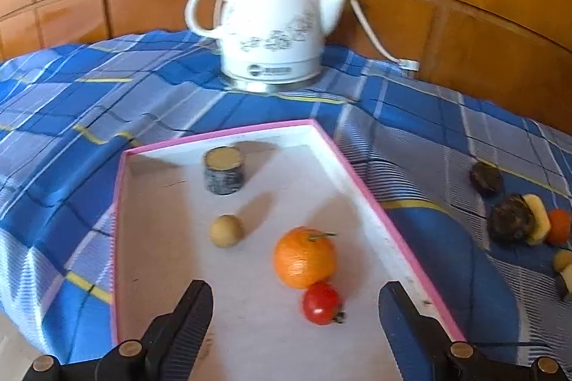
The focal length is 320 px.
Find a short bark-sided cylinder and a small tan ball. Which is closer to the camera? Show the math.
Short bark-sided cylinder: at (224, 170), depth ~ 25.2 cm
Small tan ball: at (226, 230), depth ~ 21.7 cm
Depths: 21.7 < 25.2
Closer to the camera: small tan ball
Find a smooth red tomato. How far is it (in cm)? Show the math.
Location: (322, 303)
Opposite edges: (303, 314), (338, 293)
Size in the image = sqrt((338 - 303)**2 + (314 - 293)**2) = 41 px
True size ~ 2.4 cm
Distance = focal length * true size / size in the image = 320 * 2.4 / 41 = 18.7 cm
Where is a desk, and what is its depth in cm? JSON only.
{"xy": [39, 130], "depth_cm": 34.9}
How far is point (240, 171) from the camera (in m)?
0.26
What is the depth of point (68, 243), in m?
0.21
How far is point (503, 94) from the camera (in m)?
0.49
